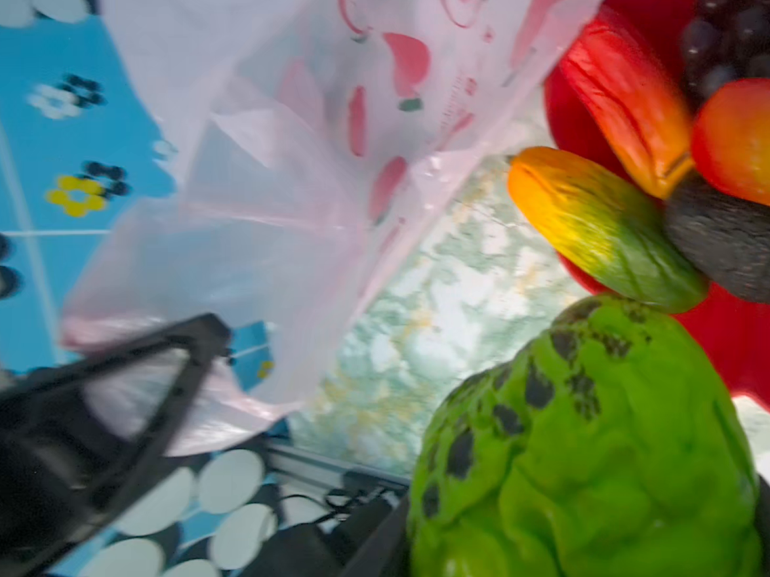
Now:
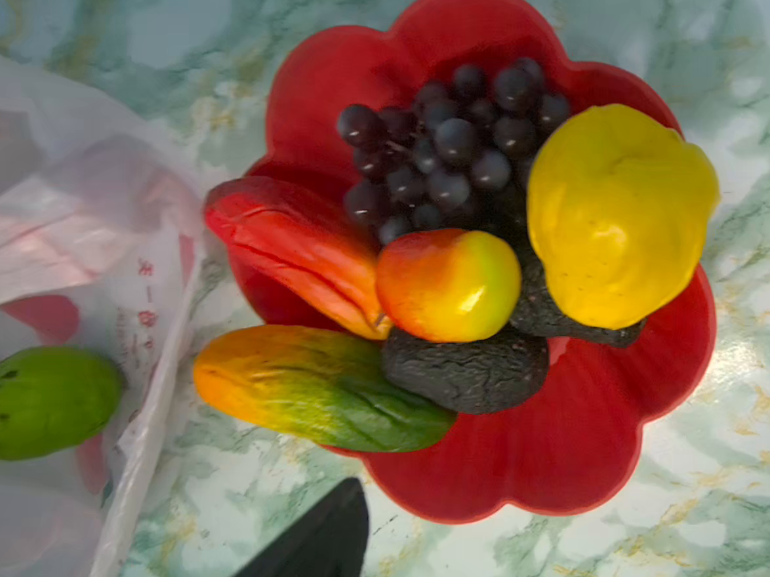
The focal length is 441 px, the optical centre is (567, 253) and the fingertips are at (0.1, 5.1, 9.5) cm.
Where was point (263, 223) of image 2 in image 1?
[600, 44]
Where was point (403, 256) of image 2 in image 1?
[750, 95]
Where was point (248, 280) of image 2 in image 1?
[557, 103]
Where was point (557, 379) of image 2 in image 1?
out of view
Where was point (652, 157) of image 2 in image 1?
out of view
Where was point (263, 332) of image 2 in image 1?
[562, 154]
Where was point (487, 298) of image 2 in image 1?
out of view
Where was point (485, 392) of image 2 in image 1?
[762, 274]
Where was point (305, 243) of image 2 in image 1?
[629, 73]
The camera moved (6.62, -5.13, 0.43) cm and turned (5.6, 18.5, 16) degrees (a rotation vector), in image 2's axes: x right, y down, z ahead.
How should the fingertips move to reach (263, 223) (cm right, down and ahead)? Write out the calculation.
Same point in image 1: (600, 44)
Lens distortion: small
With the camera's turn undone = (600, 44) rotated by (-5.6, -18.5, -16) degrees = (404, 105)
Disparity in x = 404 − 263 = 141 px
Pixels from centre = 404 − 567 = -163 px
Depth = (focal length × move right − pixels from centre × move ahead) ÷ disparity = (441 × 6.62 − (-163) × 0.43) ÷ 141 = (2919.42 − (-70.09)) ÷ 141 = 2989.51 ÷ 141 = 21.2 cm
Right of the camera ≈ -14.8 cm
Down from the camera ≈ -1.3 cm
Offset = (right, down, depth) − fingertips = (-14.8, -1.3, 21.2) − (0.1, 5.1, 9.5) = (-14.9, -6.4, 11.7) cm
Would closing now pinch that exact spot? no
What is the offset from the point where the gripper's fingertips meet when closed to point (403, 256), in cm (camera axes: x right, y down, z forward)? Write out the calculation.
Same point in image 1: (750, 95)
Lens distortion: small
With the camera's turn undone = (750, 95) rotated by (-5.6, -18.5, -16) degrees = (557, 129)
Disparity in x = 557 − 403 = 154 px
Pixels from centre = 557 − 567 = -10 px
Depth = (focal length × move right − pixels from centre × move ahead) ÷ disparity = (441 × 6.62 − (-10) × 0.43) ÷ 154 = (2919.42 − (-4.3)) ÷ 154 = 2923.72 ÷ 154 = 19.0 cm
Right of the camera = (x − centre x) × depth ÷ focal length = (403 − 567) × 19.0 ÷ 441 = -7.1 cm
Down from the camera = (y − centre y) × depth ÷ focal length = (256 − 253) × 19.0 ÷ 441 = 0.1 cm
Offset = (right, down, depth) − fingertips = (-7.1, 0.1, 19.0) − (0.1, 5.1, 9.5) = (-7.2, -5.0, 9.5) cm
Would closing now pinch that exact spot? no
